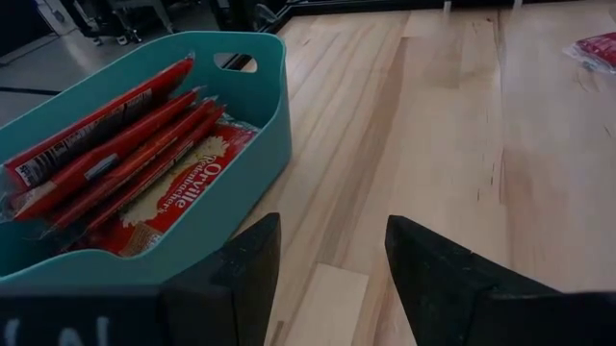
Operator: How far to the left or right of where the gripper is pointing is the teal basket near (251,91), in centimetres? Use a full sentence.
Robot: Compared with the fingertips, the teal basket near (251,91) sits off to the side by 8 centimetres left.
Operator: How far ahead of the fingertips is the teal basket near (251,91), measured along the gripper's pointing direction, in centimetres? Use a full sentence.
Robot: Moving straight along its axis, the tool tip reaches the level of the teal basket near (251,91) after 26 centimetres.
